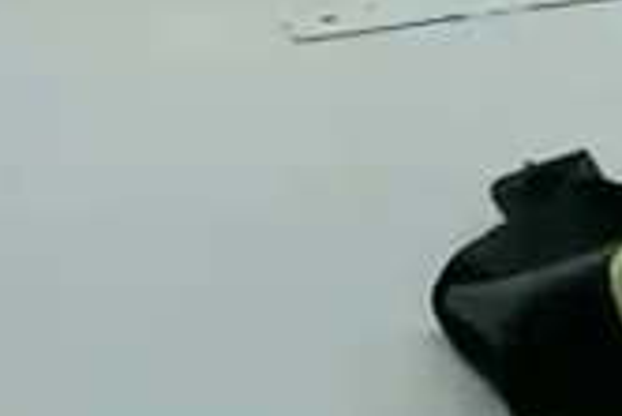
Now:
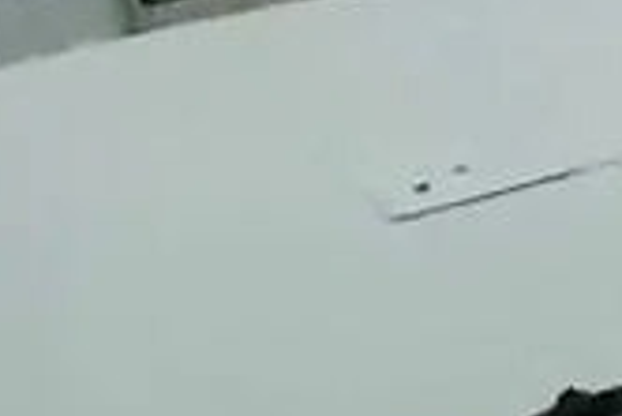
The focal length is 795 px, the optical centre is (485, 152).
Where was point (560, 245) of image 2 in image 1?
[440, 61]
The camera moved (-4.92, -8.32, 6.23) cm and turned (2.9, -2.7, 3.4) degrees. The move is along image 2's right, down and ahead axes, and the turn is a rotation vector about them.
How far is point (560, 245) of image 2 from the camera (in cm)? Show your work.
In image 1: (440, 61)
Lens distortion: small
Corrected for the turn = (440, 61) rotated by (-2.9, 2.7, -3.4) degrees = (474, 103)
Parallax in y = 103 - 245 = -142 px
Pixels from centre = 103 - 152 = -49 px
Depth = (focal length * move down - pixels from centre * move ahead) / parallax = (795 * (-8.32) - (-49) * 6.23) / (-142) = (-6614.4 - (-305.27)) / (-142) = -6309.13 / (-142) = 44.4 cm
